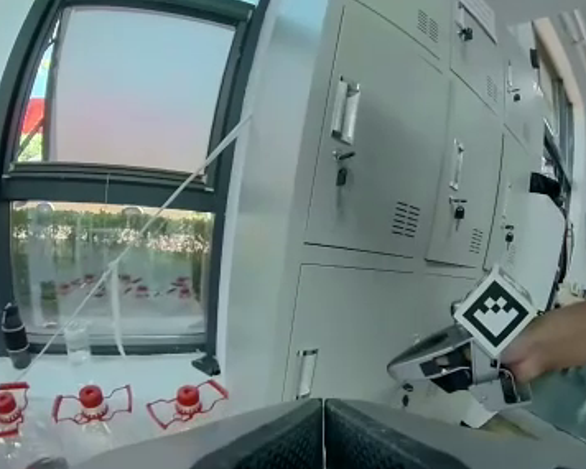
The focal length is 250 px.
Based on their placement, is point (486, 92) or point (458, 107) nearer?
point (458, 107)

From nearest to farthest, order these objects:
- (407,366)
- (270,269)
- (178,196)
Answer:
(407,366)
(270,269)
(178,196)

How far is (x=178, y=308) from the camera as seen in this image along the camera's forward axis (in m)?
1.053

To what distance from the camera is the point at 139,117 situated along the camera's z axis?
95.7 centimetres

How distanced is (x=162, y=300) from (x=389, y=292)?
3.204ft

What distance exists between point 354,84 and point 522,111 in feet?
2.643

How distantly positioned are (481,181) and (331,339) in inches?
22.76

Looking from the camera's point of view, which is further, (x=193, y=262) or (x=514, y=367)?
(x=193, y=262)

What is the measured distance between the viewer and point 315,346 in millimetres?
410

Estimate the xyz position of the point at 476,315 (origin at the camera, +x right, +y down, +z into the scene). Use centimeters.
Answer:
(18.0, 7.4, 19.6)

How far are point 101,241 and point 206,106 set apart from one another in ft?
2.341

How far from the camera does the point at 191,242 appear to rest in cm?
105.6

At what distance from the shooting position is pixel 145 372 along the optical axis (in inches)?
32.48

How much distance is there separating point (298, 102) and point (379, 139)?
151 mm

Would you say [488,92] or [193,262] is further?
[193,262]

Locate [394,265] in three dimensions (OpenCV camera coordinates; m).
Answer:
(0.201, 0.059, 0.465)

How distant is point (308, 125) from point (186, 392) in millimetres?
725

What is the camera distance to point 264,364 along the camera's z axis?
1.345ft

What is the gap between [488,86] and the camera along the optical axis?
56.0cm

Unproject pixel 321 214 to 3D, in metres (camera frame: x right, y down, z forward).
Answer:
(0.045, -0.032, 0.393)

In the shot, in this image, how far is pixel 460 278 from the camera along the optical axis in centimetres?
57.3

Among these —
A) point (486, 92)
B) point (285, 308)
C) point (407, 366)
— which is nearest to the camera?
point (407, 366)

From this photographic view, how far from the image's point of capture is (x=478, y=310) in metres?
0.196
